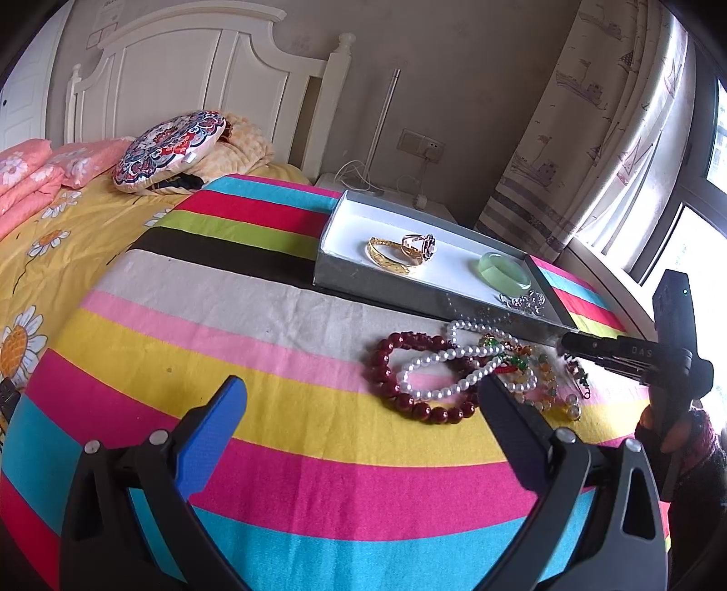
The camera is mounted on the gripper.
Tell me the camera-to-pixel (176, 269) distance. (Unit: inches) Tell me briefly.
About 7.9 inches from the camera.
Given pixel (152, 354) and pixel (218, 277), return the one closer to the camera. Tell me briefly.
Pixel (152, 354), by the look of it.
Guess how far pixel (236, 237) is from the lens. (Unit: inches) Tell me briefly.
It's 10.1 inches away.
